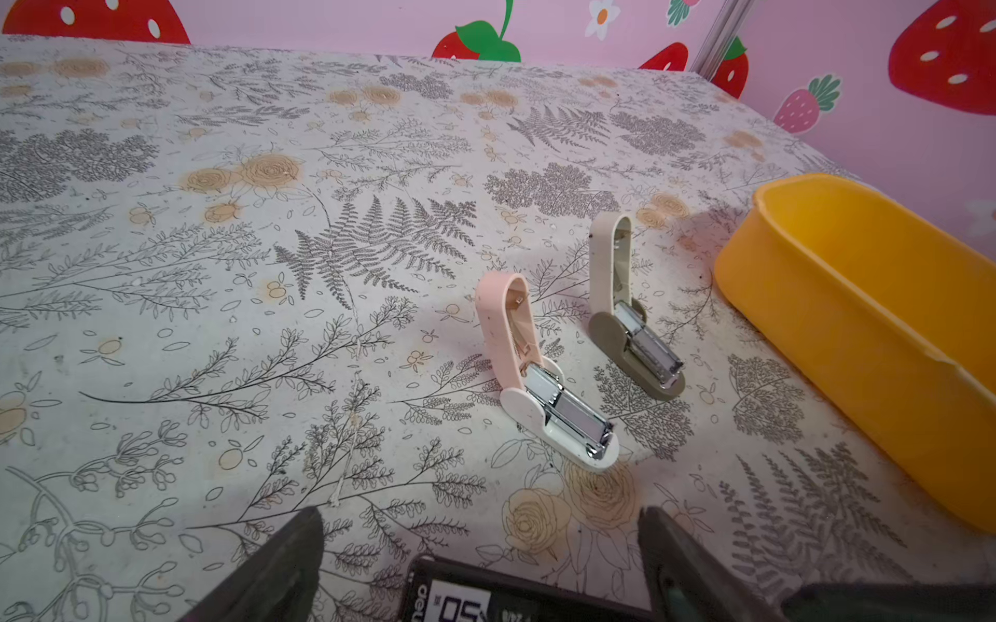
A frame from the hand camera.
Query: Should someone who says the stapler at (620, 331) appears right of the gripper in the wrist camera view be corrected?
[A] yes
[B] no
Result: [B] no
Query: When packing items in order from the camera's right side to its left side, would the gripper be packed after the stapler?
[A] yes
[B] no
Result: [A] yes
